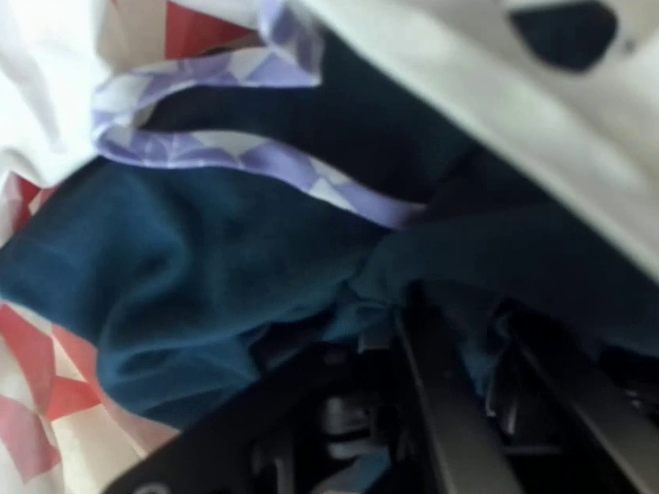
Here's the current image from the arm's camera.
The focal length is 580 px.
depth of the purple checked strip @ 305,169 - 5.5in.
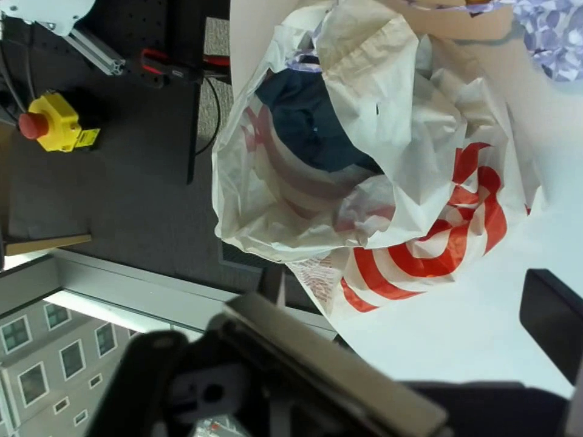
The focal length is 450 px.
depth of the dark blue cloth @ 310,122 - 20.4in.
